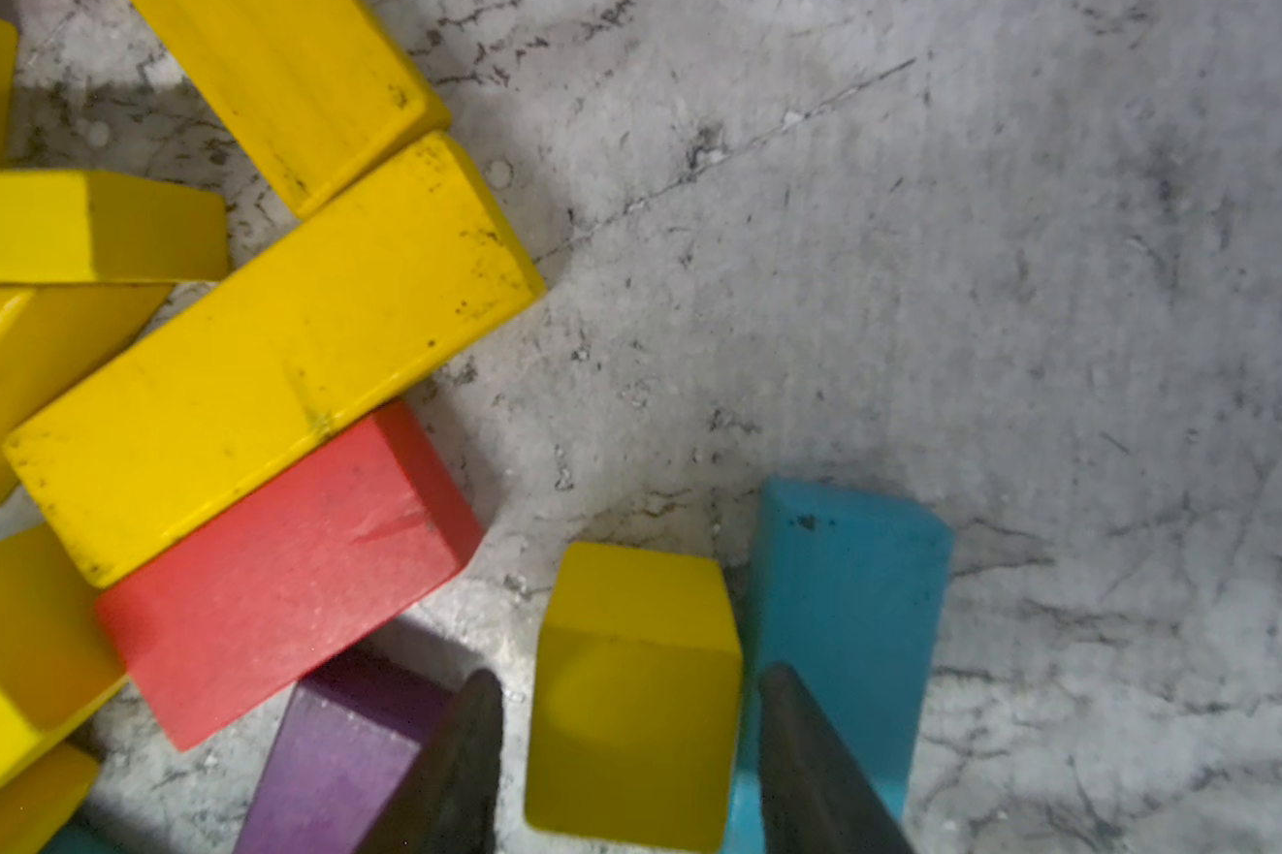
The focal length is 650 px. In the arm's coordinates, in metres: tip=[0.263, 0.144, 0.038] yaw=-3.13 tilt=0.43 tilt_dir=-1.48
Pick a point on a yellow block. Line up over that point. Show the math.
Yellow block: at (632, 613)
Where the gripper would land: (636, 712)
Error right in the picture ~ -0.001 m
Error up in the picture ~ 0.013 m
Picture right, in the arm's axes = (cos(yaw), sin(yaw)) = (cos(-3.13), sin(-3.13)) = (-1.000, -0.012)
Picture up, in the arm's axes = (-sin(yaw), cos(yaw)) = (0.012, -1.000)
Move = error right * picture right + error up * picture up = -0.001 * (-1.000, -0.012) + 0.013 * (0.012, -1.000) = (0.001, -0.013) m
New position = tip + move = (0.263, 0.144) + (0.001, -0.013) = (0.264, 0.131) m
Length of the move = sqrt(0.001**2 + (-0.013)**2) = 0.013 m
Already lined up (within 0.02 m)? 0.013 < 0.02, so yes
